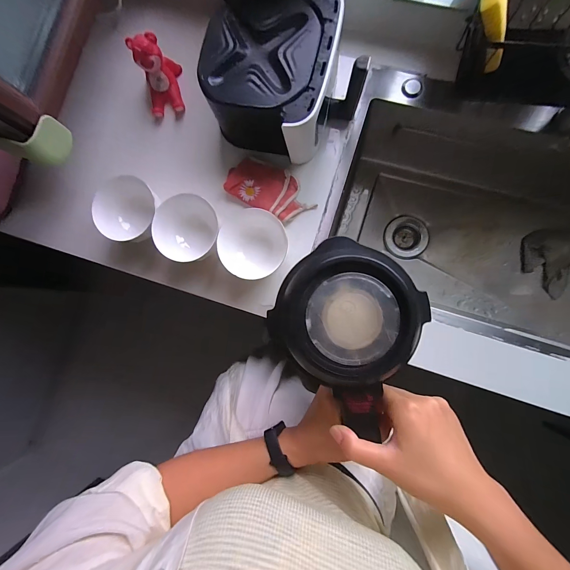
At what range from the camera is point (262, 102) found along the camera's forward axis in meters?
0.442

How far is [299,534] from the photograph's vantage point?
0.209 meters

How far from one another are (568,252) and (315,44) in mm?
730

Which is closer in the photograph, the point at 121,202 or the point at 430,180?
the point at 121,202

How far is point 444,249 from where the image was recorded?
0.749m

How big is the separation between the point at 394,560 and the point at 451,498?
0.065 m

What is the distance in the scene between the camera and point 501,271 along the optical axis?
0.712 meters

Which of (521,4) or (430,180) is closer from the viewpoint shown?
(521,4)

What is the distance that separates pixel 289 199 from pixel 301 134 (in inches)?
4.68

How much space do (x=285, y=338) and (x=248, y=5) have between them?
1.785 feet

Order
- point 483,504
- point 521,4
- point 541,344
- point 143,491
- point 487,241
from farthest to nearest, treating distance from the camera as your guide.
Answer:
point 487,241 → point 541,344 → point 521,4 → point 143,491 → point 483,504

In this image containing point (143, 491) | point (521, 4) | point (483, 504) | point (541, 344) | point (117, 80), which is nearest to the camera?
point (483, 504)

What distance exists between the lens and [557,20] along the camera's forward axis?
377 millimetres

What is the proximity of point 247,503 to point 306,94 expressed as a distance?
513mm

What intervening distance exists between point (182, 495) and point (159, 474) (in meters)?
0.034

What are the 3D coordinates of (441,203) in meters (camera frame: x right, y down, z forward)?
(0.414, -0.215, 0.739)

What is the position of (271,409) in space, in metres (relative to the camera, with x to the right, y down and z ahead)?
(-0.021, 0.197, 0.445)

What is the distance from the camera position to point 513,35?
0.412 meters

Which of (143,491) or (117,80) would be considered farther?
(117,80)

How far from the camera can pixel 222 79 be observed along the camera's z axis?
454 millimetres

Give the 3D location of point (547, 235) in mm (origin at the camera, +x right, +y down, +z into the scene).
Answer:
(638, -121, 680)

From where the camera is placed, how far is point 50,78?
0.491m

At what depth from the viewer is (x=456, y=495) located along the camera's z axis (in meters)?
0.226
